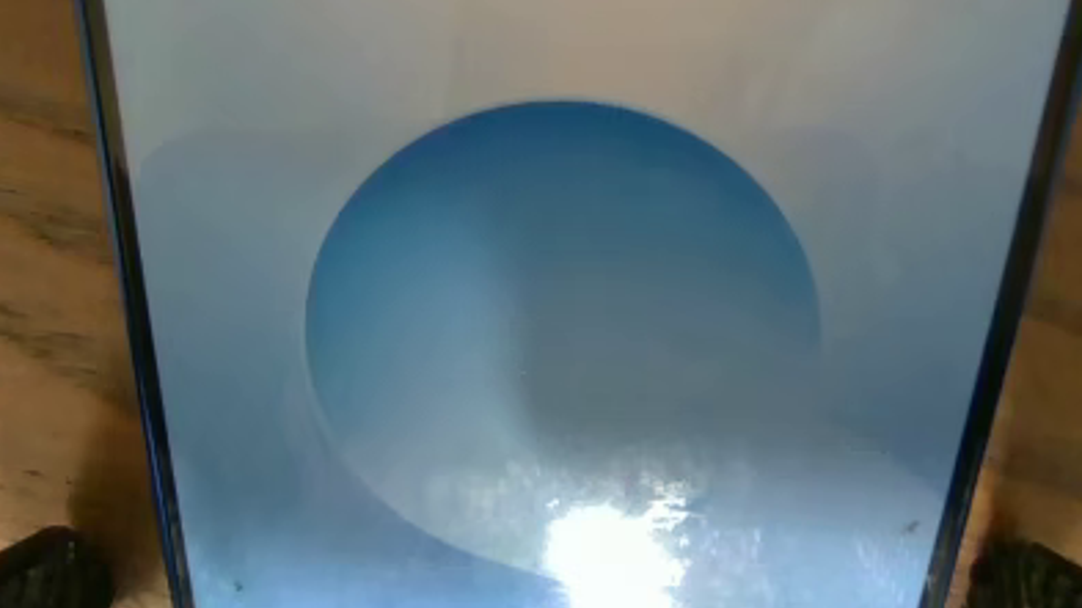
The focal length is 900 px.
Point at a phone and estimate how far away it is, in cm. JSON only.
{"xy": [587, 50], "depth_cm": 6.7}
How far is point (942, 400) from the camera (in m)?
0.078
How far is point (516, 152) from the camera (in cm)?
7.0
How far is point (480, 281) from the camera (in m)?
0.075
